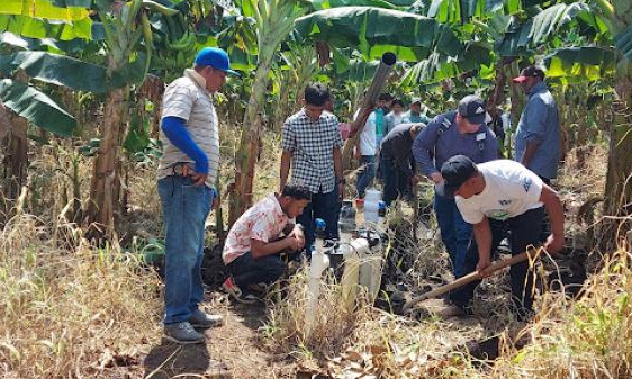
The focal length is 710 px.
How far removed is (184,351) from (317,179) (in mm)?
2134

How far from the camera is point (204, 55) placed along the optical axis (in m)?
4.51

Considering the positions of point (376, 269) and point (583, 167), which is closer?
point (376, 269)

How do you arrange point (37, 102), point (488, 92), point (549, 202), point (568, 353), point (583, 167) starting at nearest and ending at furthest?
point (568, 353)
point (549, 202)
point (37, 102)
point (583, 167)
point (488, 92)

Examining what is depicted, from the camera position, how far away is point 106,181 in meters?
6.26

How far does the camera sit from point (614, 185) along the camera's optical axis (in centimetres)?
648

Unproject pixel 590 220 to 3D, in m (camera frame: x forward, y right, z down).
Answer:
(7.33, 2.83, 0.32)

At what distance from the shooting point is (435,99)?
21.9m

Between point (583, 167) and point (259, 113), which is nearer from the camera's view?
point (259, 113)

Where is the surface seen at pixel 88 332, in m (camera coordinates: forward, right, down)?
(4.19, -1.34, 0.84)

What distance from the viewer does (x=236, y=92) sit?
681 inches

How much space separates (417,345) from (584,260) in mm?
3076

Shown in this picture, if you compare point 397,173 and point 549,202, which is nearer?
point 549,202

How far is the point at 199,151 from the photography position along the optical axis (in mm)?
4334

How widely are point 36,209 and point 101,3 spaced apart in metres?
2.57

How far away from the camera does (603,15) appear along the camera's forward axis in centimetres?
659

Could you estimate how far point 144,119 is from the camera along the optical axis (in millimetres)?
9621

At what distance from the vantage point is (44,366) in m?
3.70

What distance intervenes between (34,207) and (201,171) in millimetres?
3341

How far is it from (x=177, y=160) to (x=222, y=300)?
5.13 ft

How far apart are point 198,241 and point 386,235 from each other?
7.24ft

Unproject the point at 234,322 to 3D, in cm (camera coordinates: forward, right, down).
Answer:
(517, -59, 96)

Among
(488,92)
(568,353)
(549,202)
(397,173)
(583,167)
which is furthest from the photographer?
(488,92)
